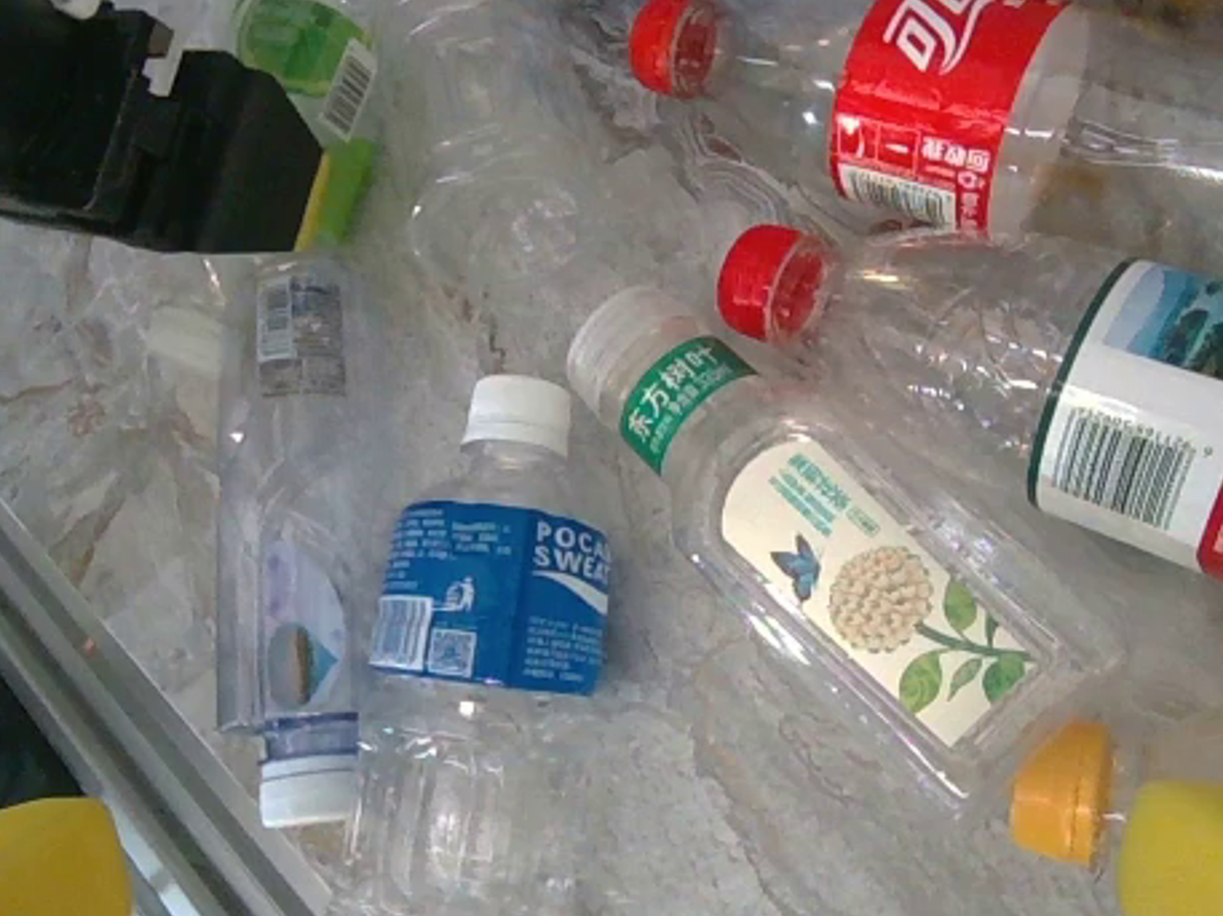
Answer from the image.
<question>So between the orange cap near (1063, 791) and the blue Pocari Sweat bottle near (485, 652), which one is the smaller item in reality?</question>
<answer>orange cap</answer>
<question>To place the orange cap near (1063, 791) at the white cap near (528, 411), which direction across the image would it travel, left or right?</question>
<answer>left</answer>
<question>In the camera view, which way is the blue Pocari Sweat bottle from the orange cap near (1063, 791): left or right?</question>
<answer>left</answer>
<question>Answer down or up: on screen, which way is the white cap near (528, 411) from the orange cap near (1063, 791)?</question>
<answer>up</answer>
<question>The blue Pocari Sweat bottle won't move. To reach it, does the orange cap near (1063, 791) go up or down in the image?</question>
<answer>up</answer>
